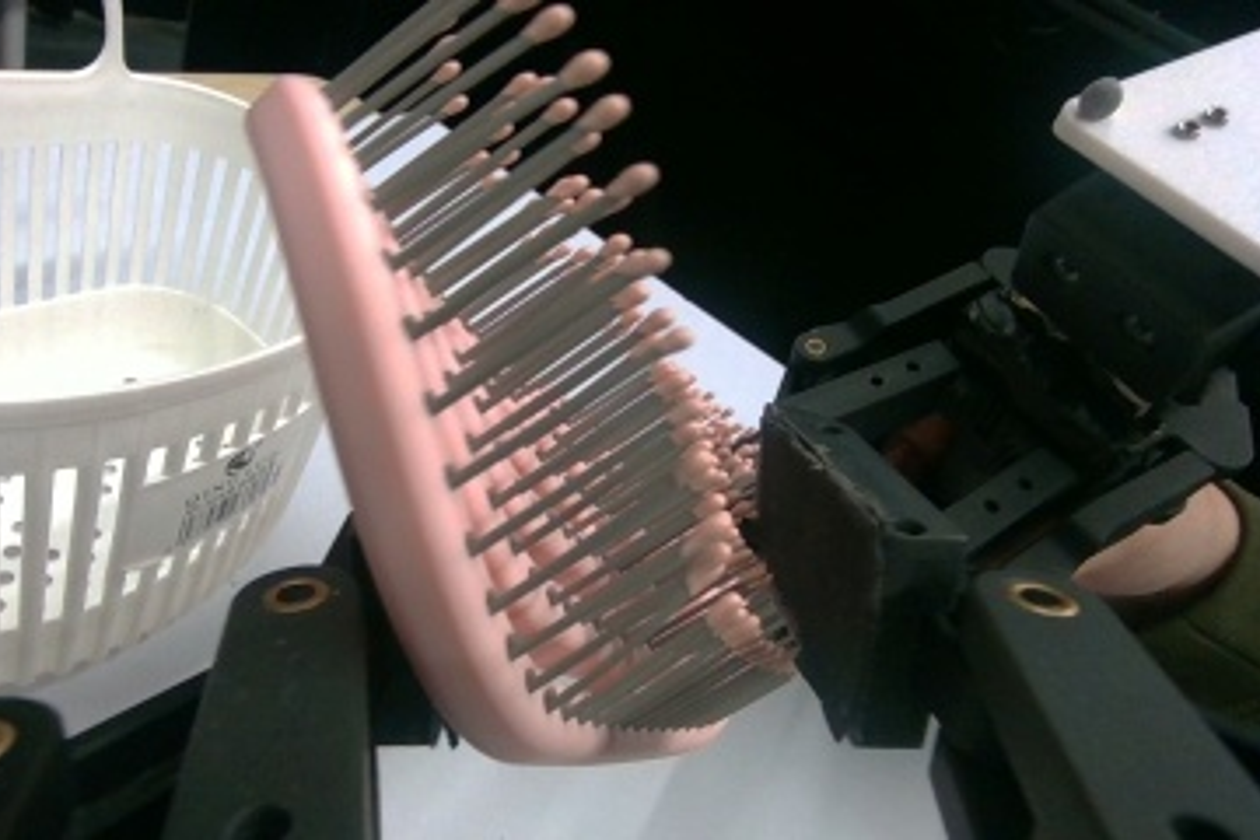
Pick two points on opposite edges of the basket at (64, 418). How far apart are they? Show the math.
Actual size ≈ 15.0 cm
Edge pixels: (66, 75), (66, 670)
Apparent size = 670 − 75 = 595 px
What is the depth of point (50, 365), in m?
0.24
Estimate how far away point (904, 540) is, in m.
0.07
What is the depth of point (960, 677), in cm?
6.8
